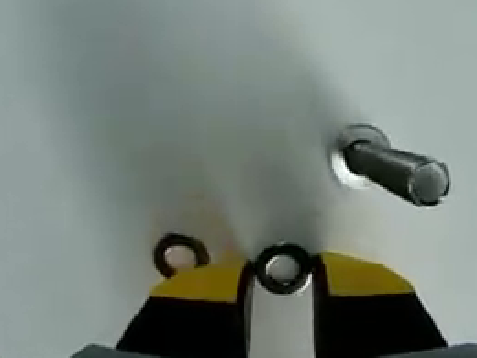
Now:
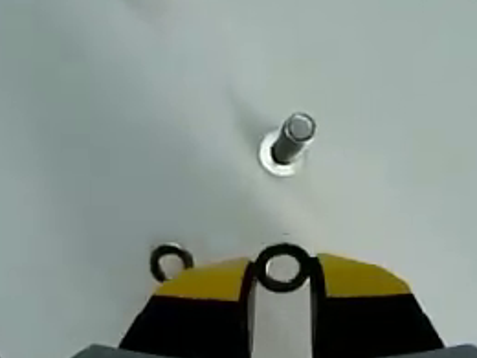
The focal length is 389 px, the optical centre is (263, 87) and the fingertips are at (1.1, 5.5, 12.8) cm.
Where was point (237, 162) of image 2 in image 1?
[291, 151]
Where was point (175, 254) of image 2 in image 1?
[184, 245]
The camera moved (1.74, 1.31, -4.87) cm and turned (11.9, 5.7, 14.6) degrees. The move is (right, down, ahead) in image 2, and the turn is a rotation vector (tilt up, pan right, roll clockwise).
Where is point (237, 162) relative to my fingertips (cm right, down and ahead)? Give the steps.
Same point in image 1: (291, 151)
Lens distortion: small
Corrected for the turn = (291, 151) rotated by (-11.9, -5.7, -14.6) degrees = (280, 232)
Shift in y = 232 - 162 = 70 px
Pixels from centre = 232 - 87 = 145 px
Depth = (focal length · move down - pixels from centre · move ahead) / shift = (389 · 1.31 - 145 · (-4.87)) / 70 = (509.59 - (-706.15)) / 70 = 1215.74 / 70 = 17.4 cm
Right of the camera = (x - centre x) · depth / focal length = (237 - 263) · 17.4 / 389 = -1.2 cm
Down from the camera = (y - centre y) · depth / focal length = (162 - 87) · 17.4 / 389 = 3.4 cm
Offset = (right, down, depth) - fingertips = (-1.2, 3.4, 17.4) - (1.1, 5.5, 12.8) = (-2.3, -2.1, 4.6) cm
Is that point where the fingertips would close? no
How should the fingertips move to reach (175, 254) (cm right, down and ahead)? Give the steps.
Same point in image 1: (184, 245)
Lens distortion: noticeable, but triangulation still works here
Corrected for the turn = (184, 245) rotated by (-11.9, -5.7, -14.6) degrees = (191, 377)
Shift in y = 377 - 254 = 123 px
Pixels from centre = 377 - 87 = 290 px
Depth = (focal length · move down - pixels from centre · move ahead) / shift = (389 · 1.31 - 290 · (-4.87)) / 123 = (509.59 - (-1412.3)) / 123 = 1921.89 / 123 = 15.6 cm
Right of the camera ≈ -3.9 cm
Down from the camera ≈ 7.3 cm
Offset = (right, down, depth) - fingertips = (-3.9, 7.3, 15.6) - (1.1, 5.5, 12.8) = (-5.0, 1.8, 2.8) cm
Is that point where the fingertips would close? no
